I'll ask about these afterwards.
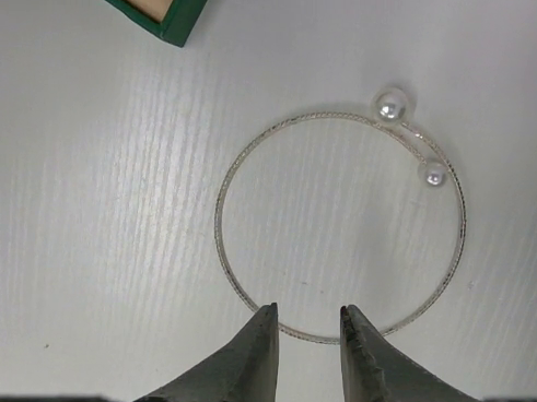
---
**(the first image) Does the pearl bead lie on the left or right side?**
Right

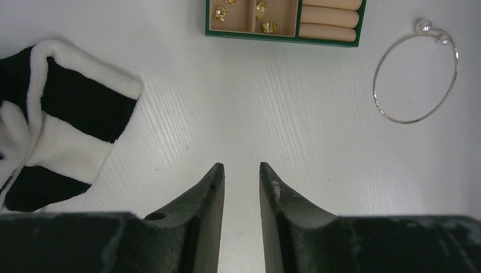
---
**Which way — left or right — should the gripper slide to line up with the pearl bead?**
Right

